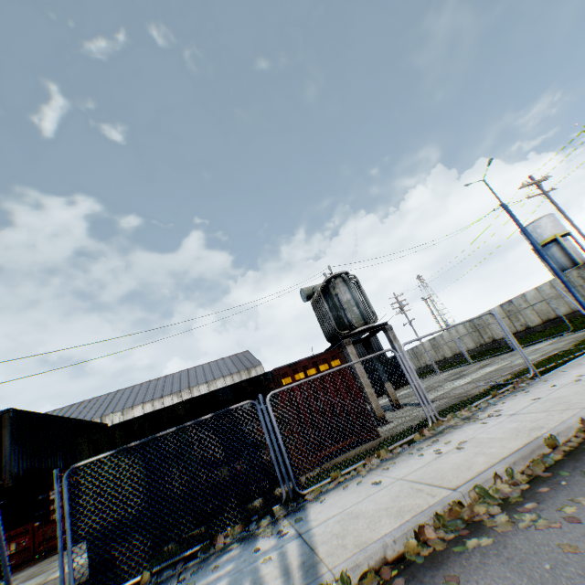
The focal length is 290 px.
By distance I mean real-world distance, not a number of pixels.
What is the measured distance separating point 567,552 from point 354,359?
9407 mm

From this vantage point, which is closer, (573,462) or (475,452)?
(573,462)

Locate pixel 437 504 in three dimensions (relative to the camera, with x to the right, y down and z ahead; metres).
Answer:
(1.80, 2.63, 3.63)

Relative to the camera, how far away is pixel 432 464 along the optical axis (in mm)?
5000

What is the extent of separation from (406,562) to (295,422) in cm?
579

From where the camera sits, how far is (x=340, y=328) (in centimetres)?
1371

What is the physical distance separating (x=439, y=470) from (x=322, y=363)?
527cm

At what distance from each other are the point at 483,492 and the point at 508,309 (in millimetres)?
29437

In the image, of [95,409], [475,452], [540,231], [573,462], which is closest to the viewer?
[573,462]

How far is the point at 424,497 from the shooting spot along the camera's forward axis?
155 inches

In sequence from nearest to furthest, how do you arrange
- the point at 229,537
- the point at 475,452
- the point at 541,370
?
1. the point at 475,452
2. the point at 229,537
3. the point at 541,370

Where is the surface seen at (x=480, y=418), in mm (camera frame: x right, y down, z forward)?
(4282, 2865, 6668)

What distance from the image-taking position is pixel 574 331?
57.2 ft

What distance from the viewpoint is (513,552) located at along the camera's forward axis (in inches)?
105

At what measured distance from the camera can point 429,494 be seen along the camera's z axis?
399 cm

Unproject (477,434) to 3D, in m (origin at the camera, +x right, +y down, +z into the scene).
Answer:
(3.55, 2.73, 5.62)

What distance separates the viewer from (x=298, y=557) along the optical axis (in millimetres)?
3715

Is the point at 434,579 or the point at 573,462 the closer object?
the point at 434,579

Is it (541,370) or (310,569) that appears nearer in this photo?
(310,569)

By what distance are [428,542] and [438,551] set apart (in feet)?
0.66

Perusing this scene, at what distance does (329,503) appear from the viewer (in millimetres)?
5168

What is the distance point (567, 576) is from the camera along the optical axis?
2229 mm

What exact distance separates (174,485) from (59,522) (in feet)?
9.62
